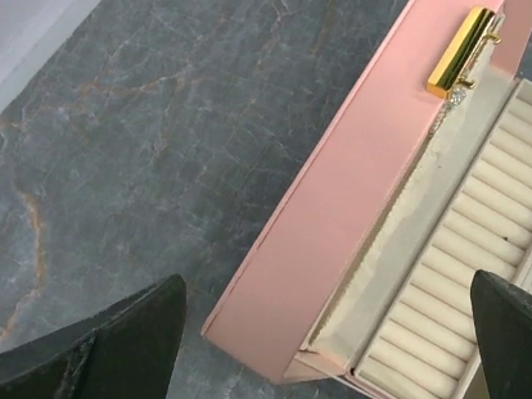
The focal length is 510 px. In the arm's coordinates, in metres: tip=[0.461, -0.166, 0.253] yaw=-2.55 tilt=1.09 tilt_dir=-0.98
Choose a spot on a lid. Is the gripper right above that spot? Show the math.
Lid: pixel (287, 280)
Where the gripper would land: (327, 286)
Error right in the image ≈ -0.012 m
Error up in the image ≈ 0.001 m
Image right, in the arm's axes = (cos(yaw), sin(yaw)) = (cos(-2.55), sin(-2.55)) = (-0.830, -0.558)
Image up, in the arm's axes = (-sin(yaw), cos(yaw)) = (0.558, -0.830)
Move = error right × image right + error up × image up = -0.012 × (-0.830, -0.558) + 0.001 × (0.558, -0.830) = (0.011, 0.006) m
New position = tip + move = (0.461, -0.166) + (0.011, 0.006) = (0.472, -0.160) m
Distance to move = √(0.011² + 0.006²) = 0.013 m
Lined up (within 0.02 m)? 0.013 < 0.02, so yes
